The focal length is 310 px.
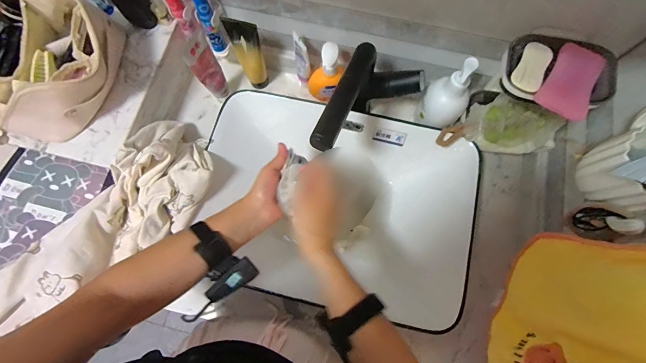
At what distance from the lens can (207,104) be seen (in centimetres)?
61.2

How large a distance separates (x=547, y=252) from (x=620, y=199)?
0.320 feet

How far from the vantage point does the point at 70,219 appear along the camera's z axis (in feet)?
1.54

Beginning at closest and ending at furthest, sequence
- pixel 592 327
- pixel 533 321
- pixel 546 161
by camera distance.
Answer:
pixel 592 327 → pixel 533 321 → pixel 546 161

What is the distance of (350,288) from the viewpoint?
1.139 feet

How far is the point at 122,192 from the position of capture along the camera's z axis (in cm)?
48.8

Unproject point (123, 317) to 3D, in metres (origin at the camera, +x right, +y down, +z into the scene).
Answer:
(-0.206, 0.140, 0.323)

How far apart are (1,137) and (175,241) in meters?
0.35

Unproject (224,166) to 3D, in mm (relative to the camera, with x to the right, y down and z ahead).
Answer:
(-170, -26, 539)

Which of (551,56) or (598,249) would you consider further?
(551,56)

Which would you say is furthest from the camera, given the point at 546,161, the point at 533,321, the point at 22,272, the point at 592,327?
the point at 546,161

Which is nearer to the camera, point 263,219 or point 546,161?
point 263,219

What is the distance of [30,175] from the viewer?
494 mm

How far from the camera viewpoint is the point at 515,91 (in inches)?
15.52

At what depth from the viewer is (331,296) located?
1.148 ft

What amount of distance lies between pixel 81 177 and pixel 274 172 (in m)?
0.32

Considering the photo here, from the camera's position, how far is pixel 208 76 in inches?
21.02

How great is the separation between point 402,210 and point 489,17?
33.5cm

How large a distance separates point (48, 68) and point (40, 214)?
0.722 feet

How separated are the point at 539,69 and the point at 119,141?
59.8 cm

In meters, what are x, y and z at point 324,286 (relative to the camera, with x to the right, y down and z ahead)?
(0.002, 0.119, 0.358)

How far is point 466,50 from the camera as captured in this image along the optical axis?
47.0cm

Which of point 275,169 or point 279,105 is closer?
point 275,169
